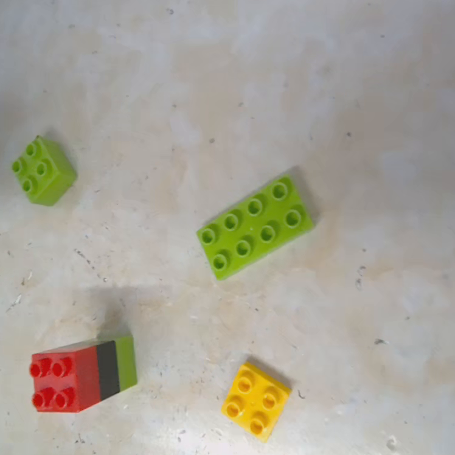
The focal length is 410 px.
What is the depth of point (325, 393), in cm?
23.0
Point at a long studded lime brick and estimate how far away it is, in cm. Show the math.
Position in the image: (266, 219)
Edge pixels: (205, 254), (301, 199)
Size in pixels = √((301 - 205)² + (254 - 199)²) = 111 px
Real size ≈ 6.3 cm
Distance = focal length × real size / size in pixels = 410 × 6.3 / 111 = 23.3 cm
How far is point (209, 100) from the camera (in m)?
0.253
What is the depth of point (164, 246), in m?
0.267
